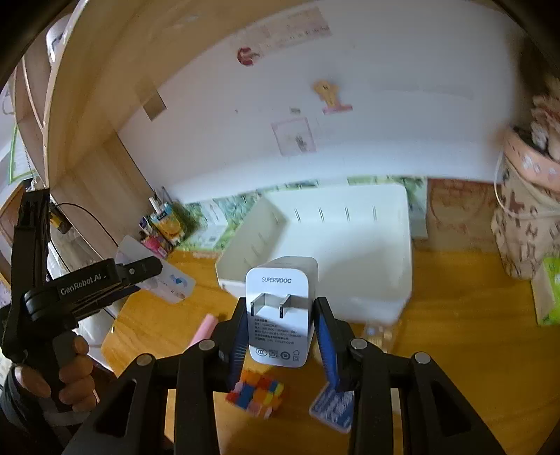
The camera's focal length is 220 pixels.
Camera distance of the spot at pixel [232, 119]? Roughly 36.7 centimeters
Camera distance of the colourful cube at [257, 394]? Roughly 22.0 centimeters
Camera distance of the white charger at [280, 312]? Roughly 9.1 centimeters
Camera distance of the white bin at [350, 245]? Roughly 40.4 centimeters
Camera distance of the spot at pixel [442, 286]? Roughly 27.4 centimeters
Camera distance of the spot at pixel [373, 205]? Roughly 39.7 centimeters
